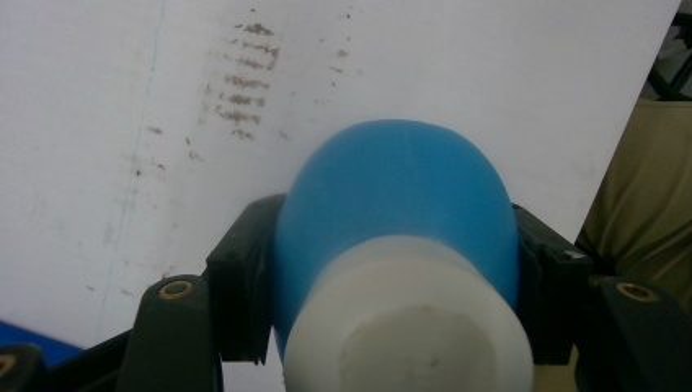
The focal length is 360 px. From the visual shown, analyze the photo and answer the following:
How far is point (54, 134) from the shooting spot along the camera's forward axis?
23.9 centimetres

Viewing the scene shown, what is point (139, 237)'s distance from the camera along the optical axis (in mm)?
247

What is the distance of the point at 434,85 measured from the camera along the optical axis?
0.22m

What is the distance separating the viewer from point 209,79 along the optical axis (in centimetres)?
22.8

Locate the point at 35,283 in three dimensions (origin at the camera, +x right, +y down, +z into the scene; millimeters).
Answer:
(-227, 63, 256)

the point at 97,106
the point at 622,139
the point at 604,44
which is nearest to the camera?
the point at 604,44

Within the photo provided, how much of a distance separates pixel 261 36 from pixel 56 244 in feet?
0.68

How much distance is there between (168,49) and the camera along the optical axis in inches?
8.94

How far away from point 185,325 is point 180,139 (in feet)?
0.66

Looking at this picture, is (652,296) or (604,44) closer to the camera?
(652,296)

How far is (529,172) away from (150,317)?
228 millimetres

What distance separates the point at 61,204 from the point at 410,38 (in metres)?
0.26

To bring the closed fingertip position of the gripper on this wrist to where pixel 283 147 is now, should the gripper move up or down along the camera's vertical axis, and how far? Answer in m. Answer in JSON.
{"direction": "up", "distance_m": 0.039}

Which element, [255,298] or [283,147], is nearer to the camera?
[255,298]

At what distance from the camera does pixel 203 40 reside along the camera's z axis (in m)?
0.23

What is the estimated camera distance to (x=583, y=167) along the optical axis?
0.742ft

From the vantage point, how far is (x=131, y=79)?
9.09 inches

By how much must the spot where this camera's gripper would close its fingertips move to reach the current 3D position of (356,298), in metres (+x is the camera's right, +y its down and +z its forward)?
(-0.008, 0.010, -0.054)

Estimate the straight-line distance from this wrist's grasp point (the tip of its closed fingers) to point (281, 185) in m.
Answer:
0.14

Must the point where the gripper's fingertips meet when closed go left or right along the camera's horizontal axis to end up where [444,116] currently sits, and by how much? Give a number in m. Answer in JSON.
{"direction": "right", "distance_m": 0.053}

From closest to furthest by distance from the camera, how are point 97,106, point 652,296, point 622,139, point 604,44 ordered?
point 652,296
point 604,44
point 97,106
point 622,139

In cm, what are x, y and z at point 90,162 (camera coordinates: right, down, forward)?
(-17.5, -2.3, 24.1)

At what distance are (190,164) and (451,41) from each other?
18.6 centimetres

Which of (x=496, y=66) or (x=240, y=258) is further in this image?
(x=496, y=66)

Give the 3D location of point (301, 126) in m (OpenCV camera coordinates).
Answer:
(-0.029, -0.045, 0.230)

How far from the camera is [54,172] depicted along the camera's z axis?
0.797 ft

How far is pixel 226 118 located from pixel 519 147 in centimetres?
19.1
